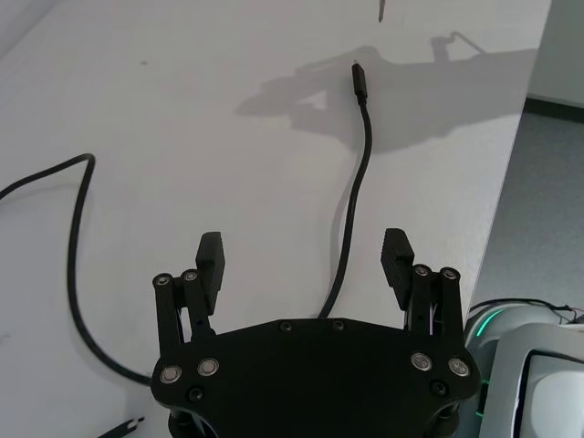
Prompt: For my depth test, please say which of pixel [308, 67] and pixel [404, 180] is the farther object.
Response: Pixel [308, 67]

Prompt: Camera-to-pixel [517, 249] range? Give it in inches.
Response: 34.2 in

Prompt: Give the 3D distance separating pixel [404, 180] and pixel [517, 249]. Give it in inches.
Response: 29.9 in

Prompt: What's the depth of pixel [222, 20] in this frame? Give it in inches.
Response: 16.6 in

